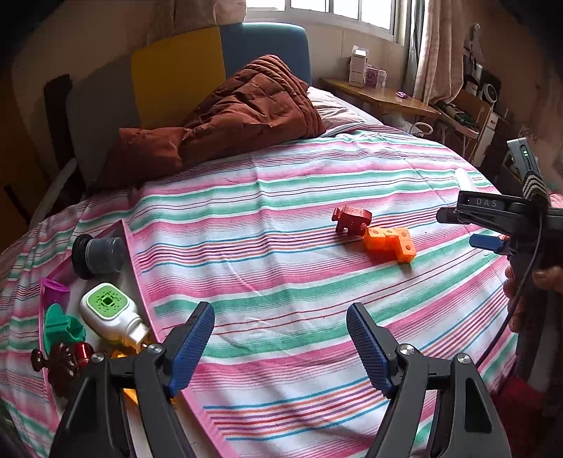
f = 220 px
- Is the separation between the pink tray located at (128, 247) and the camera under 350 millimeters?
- Yes.
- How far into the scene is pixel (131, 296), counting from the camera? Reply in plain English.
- In camera coordinates, pixel (131, 296) has a depth of 19.4 centimeters.
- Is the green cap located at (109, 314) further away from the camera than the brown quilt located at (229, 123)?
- No.
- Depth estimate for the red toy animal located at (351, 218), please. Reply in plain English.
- The red toy animal located at (351, 218) appears at a camera distance of 24.5 centimeters.
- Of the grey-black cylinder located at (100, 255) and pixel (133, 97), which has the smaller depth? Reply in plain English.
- Looking at the grey-black cylinder located at (100, 255) and pixel (133, 97), what sits nearer the lens is the grey-black cylinder located at (100, 255).
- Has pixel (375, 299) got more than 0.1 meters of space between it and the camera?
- Yes.
